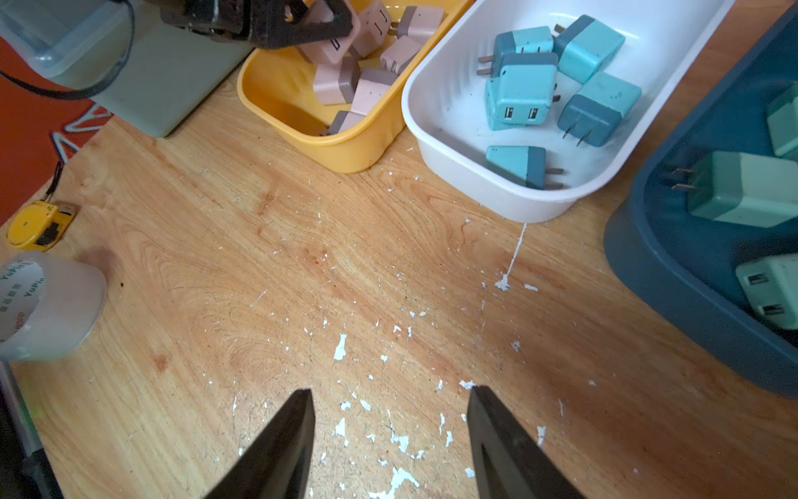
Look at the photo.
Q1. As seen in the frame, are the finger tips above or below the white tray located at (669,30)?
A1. Below.

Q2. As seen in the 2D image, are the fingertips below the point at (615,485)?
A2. No.

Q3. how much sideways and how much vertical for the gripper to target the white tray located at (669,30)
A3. Right 25 cm, then up 13 cm.

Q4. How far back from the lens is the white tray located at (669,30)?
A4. ~25 cm.

